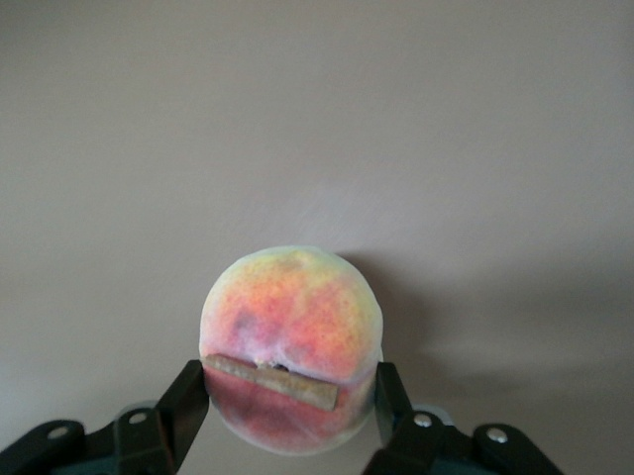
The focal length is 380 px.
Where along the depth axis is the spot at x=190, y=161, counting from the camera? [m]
0.240 metres
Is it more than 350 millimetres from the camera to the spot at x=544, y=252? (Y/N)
N
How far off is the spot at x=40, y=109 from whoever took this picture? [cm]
28.7 centimetres
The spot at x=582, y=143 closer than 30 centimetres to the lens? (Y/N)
Y
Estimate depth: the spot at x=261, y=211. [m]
0.223 metres
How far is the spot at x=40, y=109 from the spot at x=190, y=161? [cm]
14.7 centimetres
